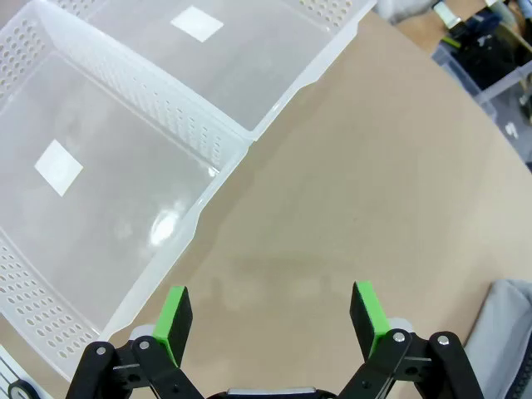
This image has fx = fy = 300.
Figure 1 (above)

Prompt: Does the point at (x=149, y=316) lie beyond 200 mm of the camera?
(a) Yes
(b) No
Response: (a) Yes

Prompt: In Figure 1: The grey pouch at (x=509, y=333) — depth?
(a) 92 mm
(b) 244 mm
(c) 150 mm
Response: (b) 244 mm

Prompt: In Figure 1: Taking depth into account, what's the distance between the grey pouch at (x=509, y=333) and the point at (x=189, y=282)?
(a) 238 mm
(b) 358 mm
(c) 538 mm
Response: (b) 358 mm

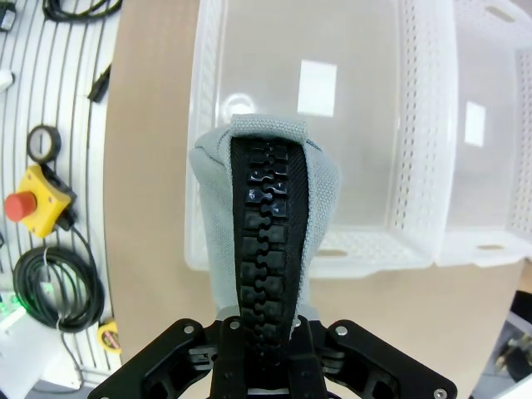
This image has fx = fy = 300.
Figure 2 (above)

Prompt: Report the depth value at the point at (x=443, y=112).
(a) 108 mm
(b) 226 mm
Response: (b) 226 mm

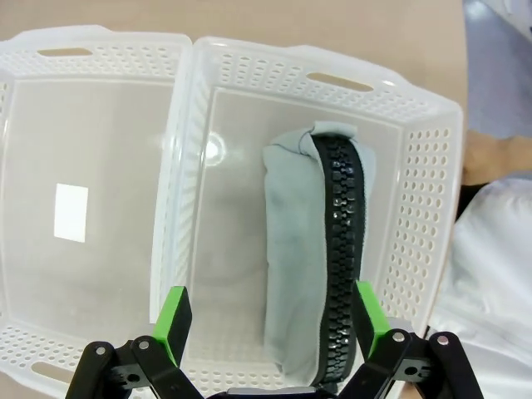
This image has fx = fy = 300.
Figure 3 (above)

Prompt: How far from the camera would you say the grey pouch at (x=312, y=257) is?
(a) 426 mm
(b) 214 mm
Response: (b) 214 mm

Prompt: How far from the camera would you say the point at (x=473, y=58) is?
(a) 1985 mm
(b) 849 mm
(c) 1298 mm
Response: (c) 1298 mm

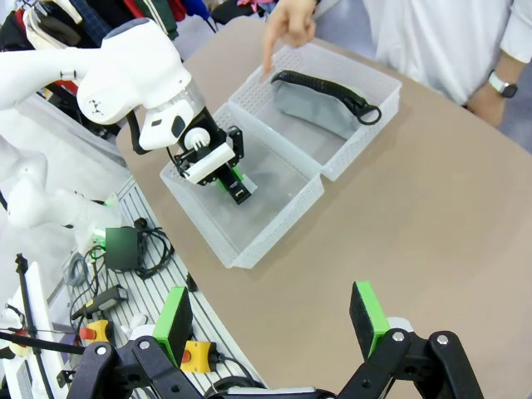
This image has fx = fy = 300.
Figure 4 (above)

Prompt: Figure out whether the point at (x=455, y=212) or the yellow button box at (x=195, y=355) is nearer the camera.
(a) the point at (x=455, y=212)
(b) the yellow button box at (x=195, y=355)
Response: (a) the point at (x=455, y=212)

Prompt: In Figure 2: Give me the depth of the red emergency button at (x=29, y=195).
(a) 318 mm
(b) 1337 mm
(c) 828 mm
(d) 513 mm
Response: (a) 318 mm

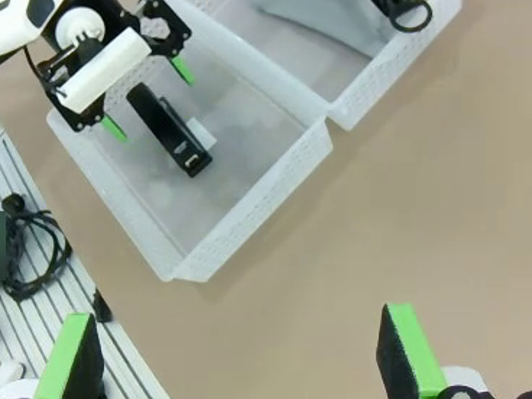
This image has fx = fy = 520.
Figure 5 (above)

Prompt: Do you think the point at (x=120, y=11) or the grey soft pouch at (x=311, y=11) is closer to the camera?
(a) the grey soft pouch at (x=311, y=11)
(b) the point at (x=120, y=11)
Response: (b) the point at (x=120, y=11)

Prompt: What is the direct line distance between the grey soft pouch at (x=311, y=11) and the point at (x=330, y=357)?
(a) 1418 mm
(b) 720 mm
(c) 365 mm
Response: (c) 365 mm

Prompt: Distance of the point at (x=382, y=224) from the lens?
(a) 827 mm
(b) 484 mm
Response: (b) 484 mm

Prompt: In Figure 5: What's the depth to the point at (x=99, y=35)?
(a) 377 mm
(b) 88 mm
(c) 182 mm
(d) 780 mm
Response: (a) 377 mm

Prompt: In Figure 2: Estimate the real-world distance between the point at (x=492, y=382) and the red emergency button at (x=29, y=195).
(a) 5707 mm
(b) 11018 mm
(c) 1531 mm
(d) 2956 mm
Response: (d) 2956 mm

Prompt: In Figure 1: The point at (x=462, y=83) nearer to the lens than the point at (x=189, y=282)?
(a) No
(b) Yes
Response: (a) No

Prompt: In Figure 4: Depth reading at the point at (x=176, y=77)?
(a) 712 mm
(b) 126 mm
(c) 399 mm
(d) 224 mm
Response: (c) 399 mm

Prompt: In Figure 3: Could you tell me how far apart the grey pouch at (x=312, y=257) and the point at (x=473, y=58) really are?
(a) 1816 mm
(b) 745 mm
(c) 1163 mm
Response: (a) 1816 mm

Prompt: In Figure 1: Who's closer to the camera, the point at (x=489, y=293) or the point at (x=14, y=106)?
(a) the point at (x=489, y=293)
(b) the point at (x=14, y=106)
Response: (b) the point at (x=14, y=106)

